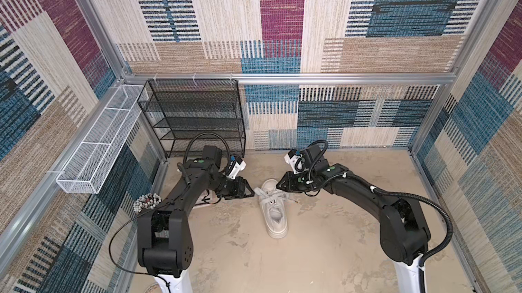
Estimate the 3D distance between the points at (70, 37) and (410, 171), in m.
1.276
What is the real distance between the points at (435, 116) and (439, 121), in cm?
3.4
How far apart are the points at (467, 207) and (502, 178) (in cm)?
18.7
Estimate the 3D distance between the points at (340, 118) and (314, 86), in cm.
20.3
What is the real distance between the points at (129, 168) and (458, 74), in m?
1.257
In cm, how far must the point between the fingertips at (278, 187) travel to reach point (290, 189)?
11.3
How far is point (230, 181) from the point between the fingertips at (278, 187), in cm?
19.0
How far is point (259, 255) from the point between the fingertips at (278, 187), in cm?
24.9
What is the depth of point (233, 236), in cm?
96.5
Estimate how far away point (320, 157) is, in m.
0.773
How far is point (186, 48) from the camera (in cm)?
88.0
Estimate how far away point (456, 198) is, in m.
0.987
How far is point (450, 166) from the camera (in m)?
1.019
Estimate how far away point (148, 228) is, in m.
0.515
